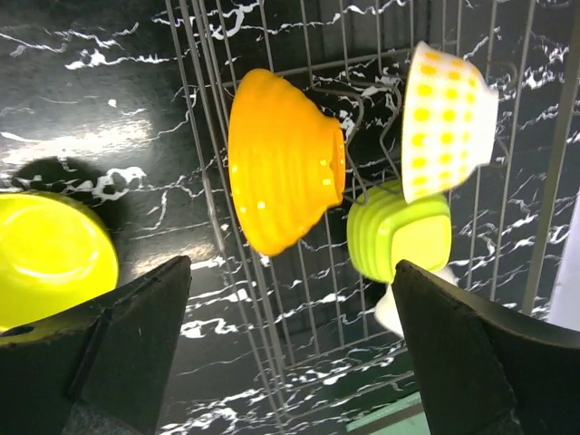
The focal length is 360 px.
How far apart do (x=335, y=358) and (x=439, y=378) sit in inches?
14.42

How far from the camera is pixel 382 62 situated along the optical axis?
31.2 centimetres

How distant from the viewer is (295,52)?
28.8 centimetres

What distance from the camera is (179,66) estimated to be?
26.9 cm

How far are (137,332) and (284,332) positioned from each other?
0.321 m

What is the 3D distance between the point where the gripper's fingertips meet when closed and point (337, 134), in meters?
0.111

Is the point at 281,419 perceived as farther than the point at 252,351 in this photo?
Yes

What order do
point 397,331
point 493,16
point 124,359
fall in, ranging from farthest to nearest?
1. point 397,331
2. point 493,16
3. point 124,359

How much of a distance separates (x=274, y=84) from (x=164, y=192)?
145mm

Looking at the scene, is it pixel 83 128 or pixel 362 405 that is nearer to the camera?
pixel 83 128

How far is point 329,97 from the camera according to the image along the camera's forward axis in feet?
1.020

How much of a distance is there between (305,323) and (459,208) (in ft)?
0.721

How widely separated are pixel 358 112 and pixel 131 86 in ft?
0.626

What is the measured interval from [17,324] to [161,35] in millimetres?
243

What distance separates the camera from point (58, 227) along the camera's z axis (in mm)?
284

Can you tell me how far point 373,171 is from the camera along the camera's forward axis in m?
0.354

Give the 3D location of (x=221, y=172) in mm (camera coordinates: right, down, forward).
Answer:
(-63, -43, 310)

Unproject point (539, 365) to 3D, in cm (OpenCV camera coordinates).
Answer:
(4.3, 2.5, 6.1)

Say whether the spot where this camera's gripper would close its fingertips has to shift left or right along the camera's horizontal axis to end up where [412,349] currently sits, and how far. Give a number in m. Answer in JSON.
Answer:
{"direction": "right", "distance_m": 0.044}

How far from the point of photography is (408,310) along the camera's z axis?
13.1cm

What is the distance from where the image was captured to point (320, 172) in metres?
0.213

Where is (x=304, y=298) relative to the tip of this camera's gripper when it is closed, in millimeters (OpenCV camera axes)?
(13, 66, 244)

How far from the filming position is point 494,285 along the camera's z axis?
1.558ft

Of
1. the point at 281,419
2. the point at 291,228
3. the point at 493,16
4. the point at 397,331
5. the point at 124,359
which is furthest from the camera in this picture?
the point at 281,419

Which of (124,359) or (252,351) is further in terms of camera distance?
(252,351)

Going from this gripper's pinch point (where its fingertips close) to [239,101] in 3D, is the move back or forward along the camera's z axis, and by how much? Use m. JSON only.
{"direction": "forward", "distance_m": 0.051}

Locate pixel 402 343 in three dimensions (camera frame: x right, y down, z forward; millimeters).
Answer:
(146, 164, 472)
